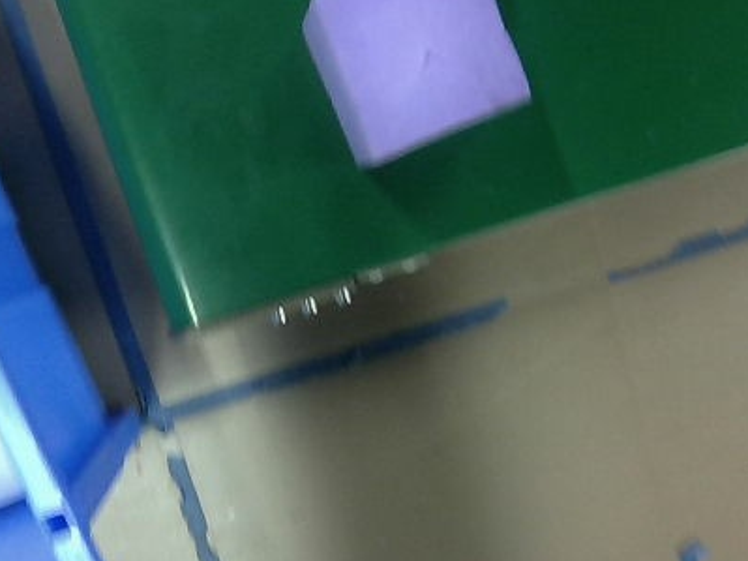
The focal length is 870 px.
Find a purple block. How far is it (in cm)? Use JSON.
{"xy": [417, 45], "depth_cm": 32.5}
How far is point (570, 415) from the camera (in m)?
0.443
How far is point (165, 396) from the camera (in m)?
0.436
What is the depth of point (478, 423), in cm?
44.2
